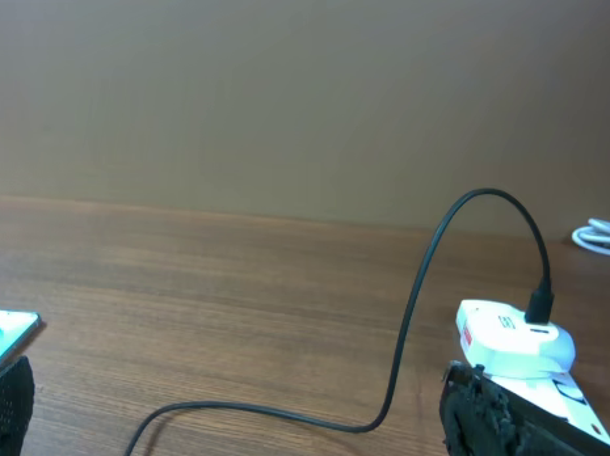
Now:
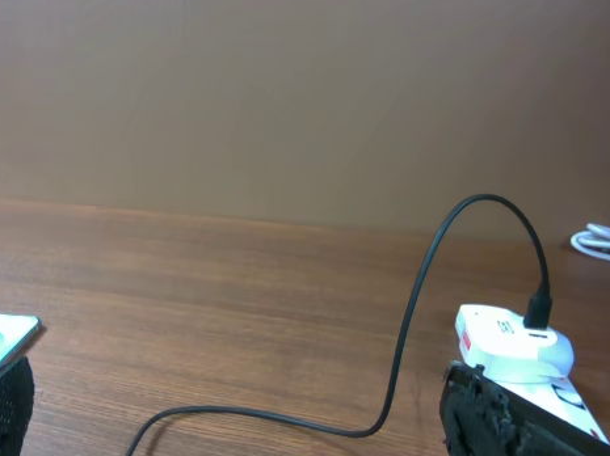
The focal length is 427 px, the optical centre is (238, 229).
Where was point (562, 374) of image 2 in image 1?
[563, 369]
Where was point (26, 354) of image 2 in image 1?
[26, 351]
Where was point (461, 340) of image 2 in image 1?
[462, 335]
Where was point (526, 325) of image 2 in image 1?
[527, 320]
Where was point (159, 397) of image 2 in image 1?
[159, 393]
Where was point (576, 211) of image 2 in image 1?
[577, 207]
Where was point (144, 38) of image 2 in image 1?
[144, 33]
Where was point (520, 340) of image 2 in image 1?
[521, 335]
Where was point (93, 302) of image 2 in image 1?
[93, 297]
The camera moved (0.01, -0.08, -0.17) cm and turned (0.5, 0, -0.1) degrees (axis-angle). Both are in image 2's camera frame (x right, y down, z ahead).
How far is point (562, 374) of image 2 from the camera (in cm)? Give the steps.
Match in image 1: (563, 369)
Lens distortion: small
Corrected for the turn = (563, 369) rotated by (-0.5, 0, 0.1) degrees = (564, 374)
Disparity in x = 564 - 562 = 2 px, too small to triangulate
Depth by eye ≈ 30.4 cm
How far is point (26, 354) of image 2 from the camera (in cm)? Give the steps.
Match in image 1: (26, 351)
Lens distortion: small
Corrected for the turn = (26, 351) rotated by (-0.5, 0, 0.1) degrees = (25, 355)
Disparity in x = 25 - 26 = -1 px, too small to triangulate
Depth by eye ≈ 36.7 cm
